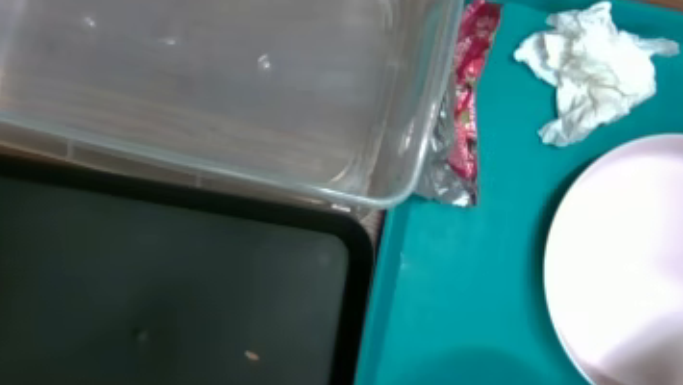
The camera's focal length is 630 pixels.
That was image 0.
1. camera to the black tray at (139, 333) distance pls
386 millimeters or so.
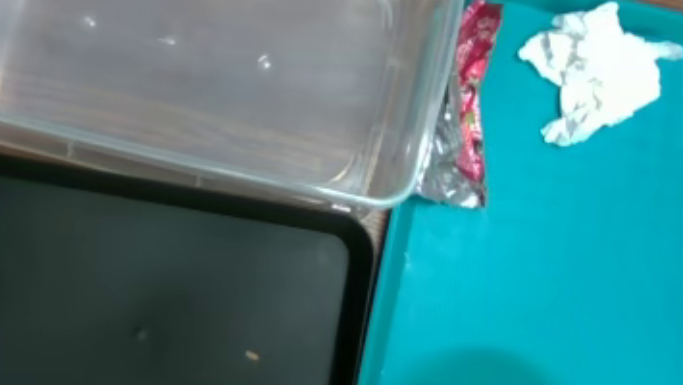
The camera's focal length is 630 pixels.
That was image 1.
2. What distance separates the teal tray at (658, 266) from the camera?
Close to 431 millimeters.
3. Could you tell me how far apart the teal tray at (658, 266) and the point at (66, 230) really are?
~394 millimeters
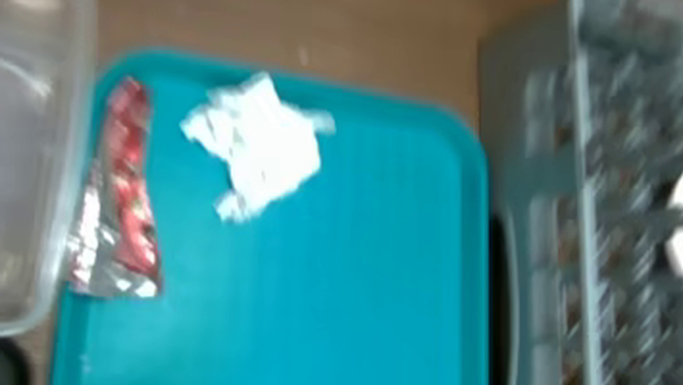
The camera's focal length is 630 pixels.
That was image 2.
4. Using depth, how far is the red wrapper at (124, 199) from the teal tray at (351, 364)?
It's about 194 millimeters.
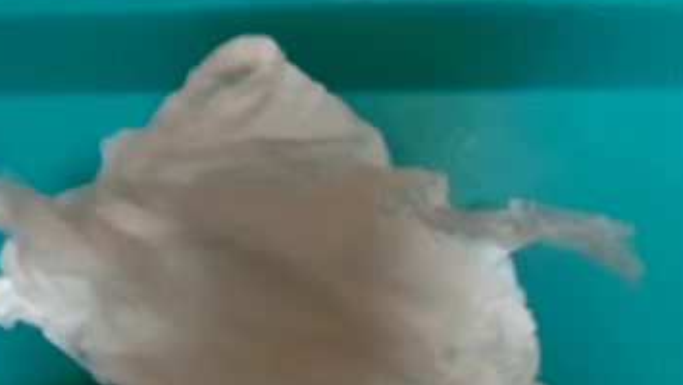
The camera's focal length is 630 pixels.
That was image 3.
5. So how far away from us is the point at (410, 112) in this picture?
113 millimeters from the camera.
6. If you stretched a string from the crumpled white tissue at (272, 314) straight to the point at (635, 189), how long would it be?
Looks like 70 millimeters.
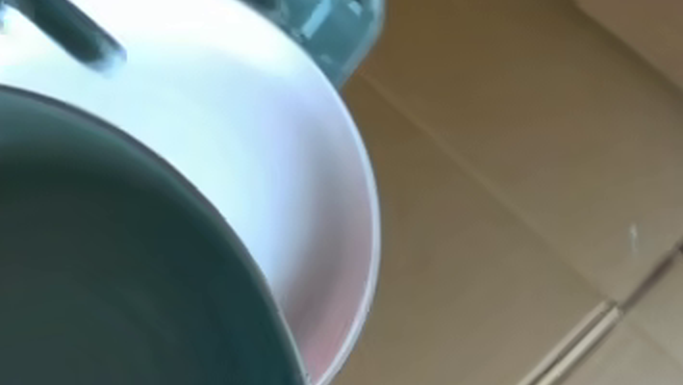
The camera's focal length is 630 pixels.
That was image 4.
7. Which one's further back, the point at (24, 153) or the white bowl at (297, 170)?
Farther: the white bowl at (297, 170)
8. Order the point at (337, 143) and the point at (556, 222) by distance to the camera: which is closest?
Should be the point at (337, 143).
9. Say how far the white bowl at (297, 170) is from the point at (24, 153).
Around 128 millimeters.
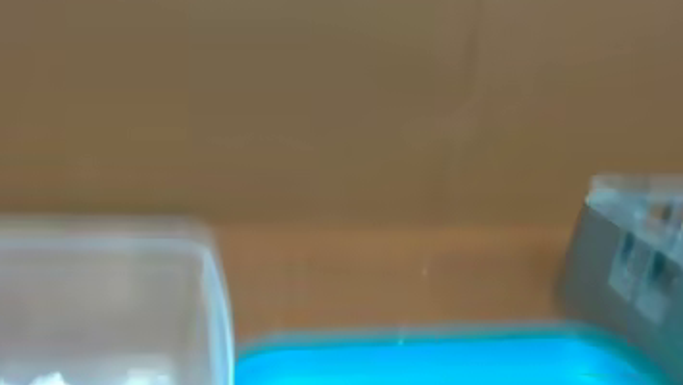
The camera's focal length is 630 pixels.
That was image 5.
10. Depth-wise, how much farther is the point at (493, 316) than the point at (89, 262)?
by 182 millimeters
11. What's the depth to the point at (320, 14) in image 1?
Roughly 428 millimeters from the viewpoint.
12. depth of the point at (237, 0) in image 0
Roughly 424 millimeters.
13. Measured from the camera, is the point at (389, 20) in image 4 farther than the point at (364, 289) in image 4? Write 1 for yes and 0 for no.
1
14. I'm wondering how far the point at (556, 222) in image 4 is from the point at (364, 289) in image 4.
About 477 millimeters.
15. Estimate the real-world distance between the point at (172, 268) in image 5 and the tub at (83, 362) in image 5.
roughly 92 millimeters
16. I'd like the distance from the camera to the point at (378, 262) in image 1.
407 millimeters or so.
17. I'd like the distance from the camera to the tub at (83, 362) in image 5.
The depth is 383 millimeters.
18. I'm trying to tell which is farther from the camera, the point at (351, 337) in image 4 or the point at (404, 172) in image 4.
The point at (404, 172) in image 4 is the farther one.
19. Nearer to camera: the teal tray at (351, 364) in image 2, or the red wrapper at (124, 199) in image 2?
It looks like the red wrapper is nearer.
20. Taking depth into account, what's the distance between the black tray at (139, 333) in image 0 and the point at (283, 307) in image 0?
roughly 93 millimeters
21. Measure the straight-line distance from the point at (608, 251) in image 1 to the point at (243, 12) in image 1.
294 millimeters
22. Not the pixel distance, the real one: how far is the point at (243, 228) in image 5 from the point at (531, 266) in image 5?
~294 millimeters
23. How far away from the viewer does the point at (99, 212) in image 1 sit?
It's about 393 millimeters away.
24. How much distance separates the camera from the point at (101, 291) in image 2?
About 364 millimeters from the camera.
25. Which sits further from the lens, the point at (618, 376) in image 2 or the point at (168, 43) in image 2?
Looks like the point at (618, 376) in image 2.
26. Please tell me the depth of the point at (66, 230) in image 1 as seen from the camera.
Around 390 millimeters.
